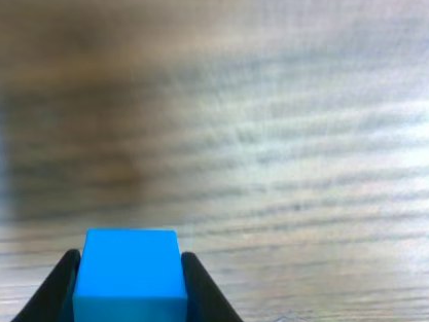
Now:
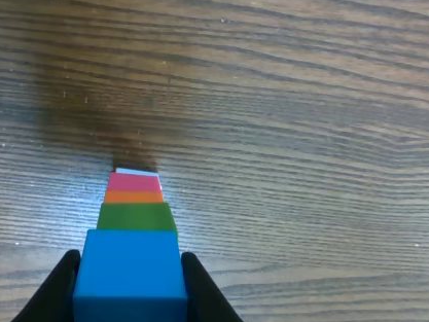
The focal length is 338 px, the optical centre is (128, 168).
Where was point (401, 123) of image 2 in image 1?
out of view
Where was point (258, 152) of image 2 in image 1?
out of view
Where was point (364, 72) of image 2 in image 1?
out of view
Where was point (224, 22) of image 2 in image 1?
out of view
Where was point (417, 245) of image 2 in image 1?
out of view
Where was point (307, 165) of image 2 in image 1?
out of view
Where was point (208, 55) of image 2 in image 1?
out of view
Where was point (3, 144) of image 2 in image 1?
out of view
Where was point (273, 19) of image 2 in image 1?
out of view
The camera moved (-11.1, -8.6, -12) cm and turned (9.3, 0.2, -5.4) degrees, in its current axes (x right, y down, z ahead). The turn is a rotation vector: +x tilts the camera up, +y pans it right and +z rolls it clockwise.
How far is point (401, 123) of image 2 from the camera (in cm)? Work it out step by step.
Same point in image 1: out of view, so can't triangulate
Depth ≈ 20.2 cm
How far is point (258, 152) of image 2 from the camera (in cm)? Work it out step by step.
Same point in image 1: out of view, so can't triangulate
Depth ≈ 20.5 cm
